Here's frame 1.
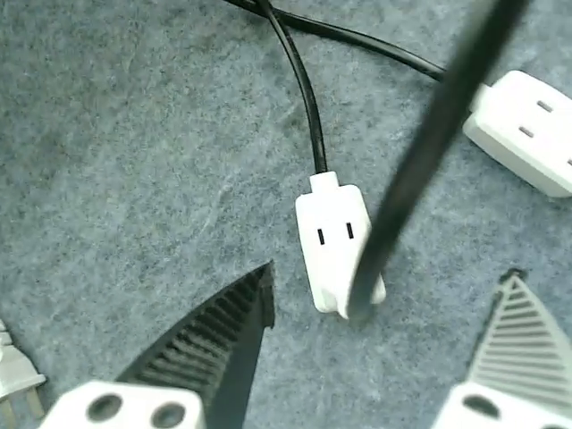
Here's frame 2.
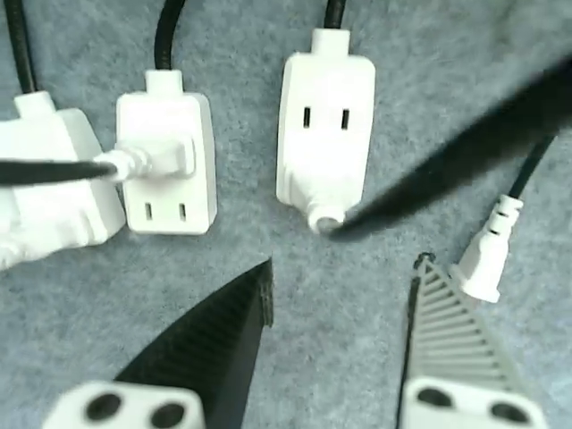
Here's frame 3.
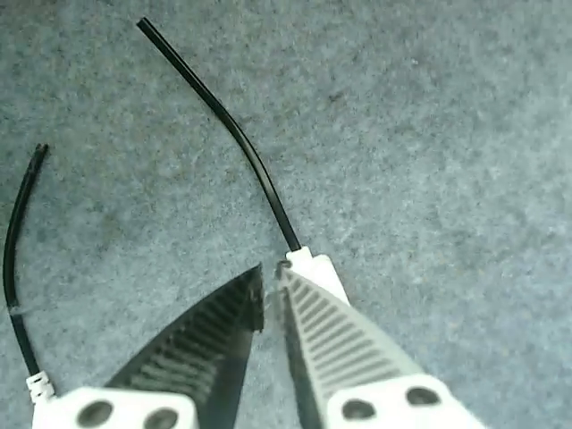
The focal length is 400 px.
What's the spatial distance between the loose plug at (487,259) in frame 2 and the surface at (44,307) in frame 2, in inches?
7.5
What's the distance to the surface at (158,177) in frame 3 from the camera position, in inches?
8.2
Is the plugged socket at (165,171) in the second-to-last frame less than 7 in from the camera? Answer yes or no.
yes
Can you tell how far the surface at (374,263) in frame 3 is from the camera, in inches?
8.0
